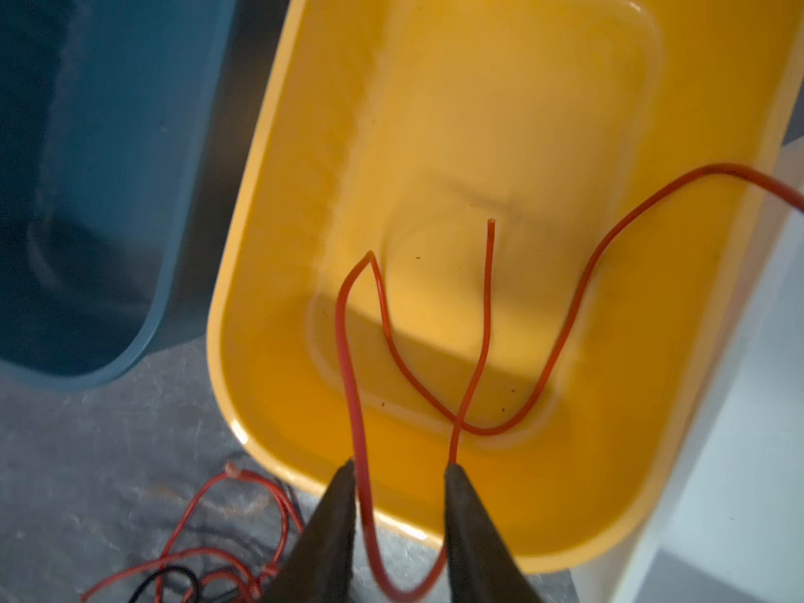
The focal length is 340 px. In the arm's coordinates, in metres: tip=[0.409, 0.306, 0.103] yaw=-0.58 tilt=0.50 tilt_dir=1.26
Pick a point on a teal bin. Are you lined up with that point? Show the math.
Teal bin: at (85, 108)
Where the gripper would land: (418, 397)
Gap right in the image ~ -0.202 m
Gap up in the image ~ 0.157 m
Image right, in the arm's axes = (cos(yaw), sin(yaw)) = (cos(-0.58), sin(-0.58)) = (0.836, -0.548)
Image up, in the arm's axes = (-sin(yaw), cos(yaw)) = (0.548, 0.836)
Move = gap right * image right + gap up * image up = -0.202 * (0.836, -0.548) + 0.157 * (0.548, 0.836) = (-0.083, 0.242) m
New position = tip + move = (0.409, 0.306) + (-0.083, 0.242) = (0.326, 0.548) m
Distance to move = sqrt((-0.083)**2 + 0.242**2) = 0.256 m
Lined up (within 0.02 m)? 0.256 >= 0.02, so no
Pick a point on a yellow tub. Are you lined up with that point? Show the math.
Yellow tub: at (445, 114)
Where the gripper would land: (418, 397)
Gap right in the image ~ 0.014 m
Gap up in the image ~ 0.137 m
Image right, in the arm's axes = (cos(yaw), sin(yaw)) = (cos(-0.58), sin(-0.58)) = (0.836, -0.548)
Image up, in the arm's axes = (-sin(yaw), cos(yaw)) = (0.548, 0.836)
Move = gap right * image right + gap up * image up = 0.014 * (0.836, -0.548) + 0.137 * (0.548, 0.836) = (0.087, 0.107) m
New position = tip + move = (0.409, 0.306) + (0.087, 0.107) = (0.496, 0.413) m
Distance to move = sqrt(0.087**2 + 0.107**2) = 0.138 m
Lined up (within 0.02 m)? 0.138 >= 0.02, so no
